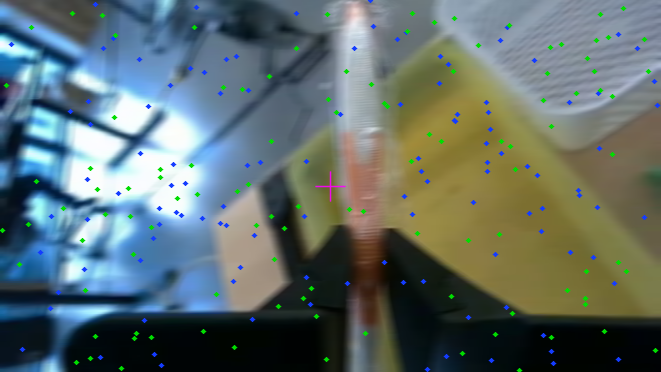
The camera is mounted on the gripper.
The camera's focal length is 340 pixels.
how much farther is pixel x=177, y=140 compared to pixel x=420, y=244 194 cm
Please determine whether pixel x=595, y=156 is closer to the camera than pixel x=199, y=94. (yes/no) yes
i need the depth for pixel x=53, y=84 290 cm
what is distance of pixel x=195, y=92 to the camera 233 cm
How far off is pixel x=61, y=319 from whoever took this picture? 221 cm
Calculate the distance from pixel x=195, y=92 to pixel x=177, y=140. 36 cm
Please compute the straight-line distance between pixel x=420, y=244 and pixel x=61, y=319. 279 cm
